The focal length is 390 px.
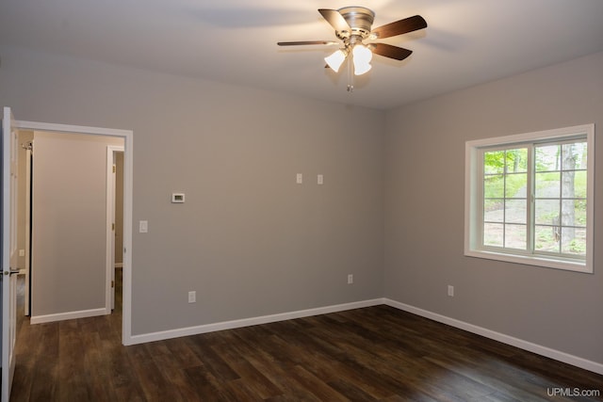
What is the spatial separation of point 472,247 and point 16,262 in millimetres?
4422

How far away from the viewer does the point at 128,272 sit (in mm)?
3805

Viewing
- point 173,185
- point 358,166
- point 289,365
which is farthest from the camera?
point 358,166

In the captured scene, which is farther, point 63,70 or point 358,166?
point 358,166

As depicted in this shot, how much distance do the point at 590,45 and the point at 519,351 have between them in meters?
2.74

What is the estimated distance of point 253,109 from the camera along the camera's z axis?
14.7 feet

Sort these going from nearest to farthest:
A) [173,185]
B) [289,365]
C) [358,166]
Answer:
[289,365] < [173,185] < [358,166]

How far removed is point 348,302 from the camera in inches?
204

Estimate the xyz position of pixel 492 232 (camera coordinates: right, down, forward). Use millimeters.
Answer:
(2078, 339, 4289)

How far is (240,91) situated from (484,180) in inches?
113

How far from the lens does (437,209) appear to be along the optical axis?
4730 millimetres

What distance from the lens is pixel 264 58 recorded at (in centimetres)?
353

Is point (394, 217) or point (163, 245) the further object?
point (394, 217)

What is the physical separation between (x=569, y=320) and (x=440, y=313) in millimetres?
1415

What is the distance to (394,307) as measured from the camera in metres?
5.28

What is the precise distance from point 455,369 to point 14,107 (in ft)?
14.3

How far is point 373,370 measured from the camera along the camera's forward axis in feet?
10.9

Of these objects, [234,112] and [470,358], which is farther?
[234,112]

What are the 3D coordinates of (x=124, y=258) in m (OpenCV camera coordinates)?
(-1.72, 0.56, 3.83)

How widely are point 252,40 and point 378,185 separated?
2.96 meters

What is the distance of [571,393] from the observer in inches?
115

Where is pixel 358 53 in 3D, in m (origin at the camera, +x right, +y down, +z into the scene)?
(0.36, -0.94, 2.50)

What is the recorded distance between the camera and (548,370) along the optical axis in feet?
10.9
